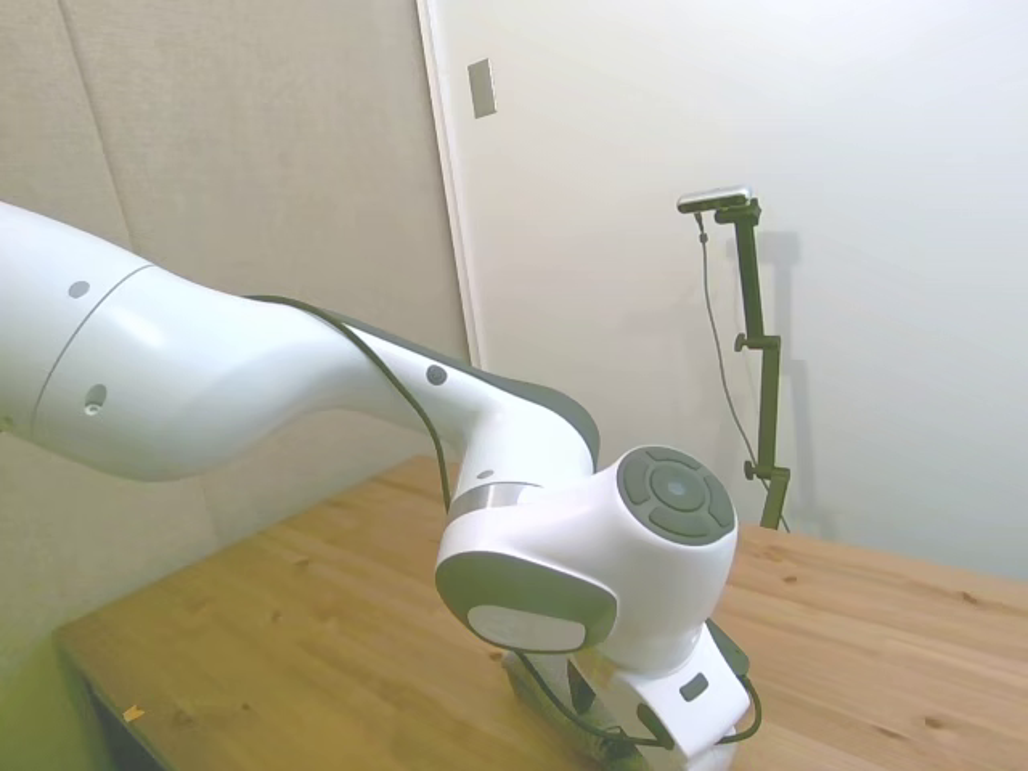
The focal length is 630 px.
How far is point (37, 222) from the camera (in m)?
0.309
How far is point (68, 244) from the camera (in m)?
0.306
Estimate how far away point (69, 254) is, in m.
0.302
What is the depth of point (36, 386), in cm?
28.8
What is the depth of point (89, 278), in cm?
29.9
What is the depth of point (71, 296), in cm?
29.2
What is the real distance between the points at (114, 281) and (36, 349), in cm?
4.5
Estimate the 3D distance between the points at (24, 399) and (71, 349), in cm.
3.3
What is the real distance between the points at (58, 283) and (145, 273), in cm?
4.2
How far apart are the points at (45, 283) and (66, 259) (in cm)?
1.6
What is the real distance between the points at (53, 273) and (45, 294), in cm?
1.1
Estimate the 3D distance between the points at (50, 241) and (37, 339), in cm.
5.2
